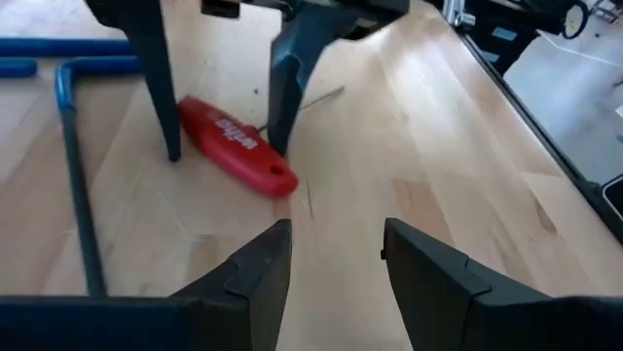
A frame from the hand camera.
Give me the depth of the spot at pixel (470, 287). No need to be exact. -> Its depth is about 0.06 metres.
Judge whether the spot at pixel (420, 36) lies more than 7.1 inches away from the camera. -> yes
